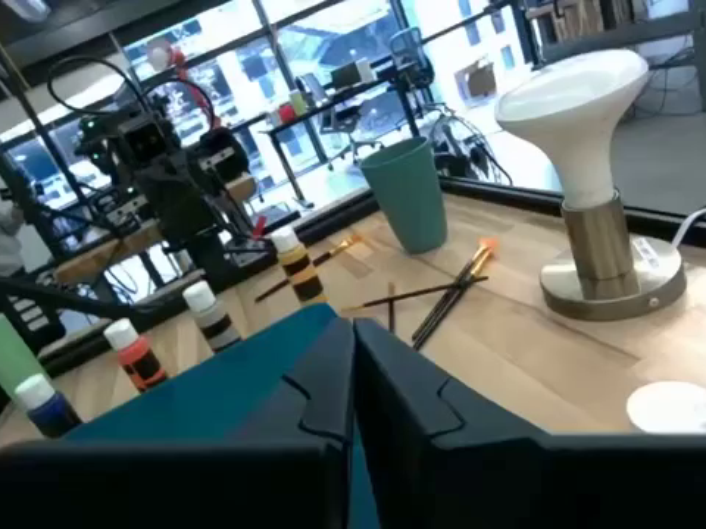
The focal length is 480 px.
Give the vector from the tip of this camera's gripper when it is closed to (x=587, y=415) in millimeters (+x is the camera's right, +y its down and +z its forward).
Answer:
(137, 72, 185)

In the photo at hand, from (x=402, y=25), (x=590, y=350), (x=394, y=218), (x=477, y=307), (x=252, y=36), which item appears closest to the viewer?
(x=590, y=350)

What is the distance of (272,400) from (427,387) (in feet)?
0.076

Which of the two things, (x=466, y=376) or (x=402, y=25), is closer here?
(x=466, y=376)

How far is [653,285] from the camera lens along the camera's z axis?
0.349 metres

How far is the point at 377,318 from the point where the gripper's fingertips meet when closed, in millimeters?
381

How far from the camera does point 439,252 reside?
57.3 centimetres

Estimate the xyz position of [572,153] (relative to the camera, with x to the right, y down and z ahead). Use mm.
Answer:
(148, -75, 334)

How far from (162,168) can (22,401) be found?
0.291 m

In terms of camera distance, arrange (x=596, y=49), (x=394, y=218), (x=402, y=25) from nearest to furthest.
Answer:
(x=394, y=218) → (x=596, y=49) → (x=402, y=25)

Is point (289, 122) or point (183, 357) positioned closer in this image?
point (183, 357)

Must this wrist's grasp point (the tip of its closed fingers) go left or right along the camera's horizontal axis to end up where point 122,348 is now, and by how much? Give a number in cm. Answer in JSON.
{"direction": "left", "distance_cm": 23.1}

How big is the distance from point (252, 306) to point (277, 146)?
3.758 metres

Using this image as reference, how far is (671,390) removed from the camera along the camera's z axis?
0.550 feet

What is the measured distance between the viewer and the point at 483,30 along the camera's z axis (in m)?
4.429

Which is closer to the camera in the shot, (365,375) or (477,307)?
(365,375)

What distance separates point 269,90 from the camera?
4181mm

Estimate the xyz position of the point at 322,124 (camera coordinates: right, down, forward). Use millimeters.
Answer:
(-288, -1308, 4434)

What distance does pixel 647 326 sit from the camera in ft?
1.117

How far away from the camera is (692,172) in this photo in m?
2.326

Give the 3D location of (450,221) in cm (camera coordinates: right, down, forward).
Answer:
(12.7, -5.8, 64.4)

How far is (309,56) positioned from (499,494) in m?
4.580

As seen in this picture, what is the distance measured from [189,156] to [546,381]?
0.469m

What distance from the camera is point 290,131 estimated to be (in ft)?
14.372

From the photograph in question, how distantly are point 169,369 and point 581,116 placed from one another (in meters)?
0.496

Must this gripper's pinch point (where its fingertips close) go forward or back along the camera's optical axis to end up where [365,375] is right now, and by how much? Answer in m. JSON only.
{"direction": "back", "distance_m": 0.022}

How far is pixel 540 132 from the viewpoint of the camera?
12.60 inches
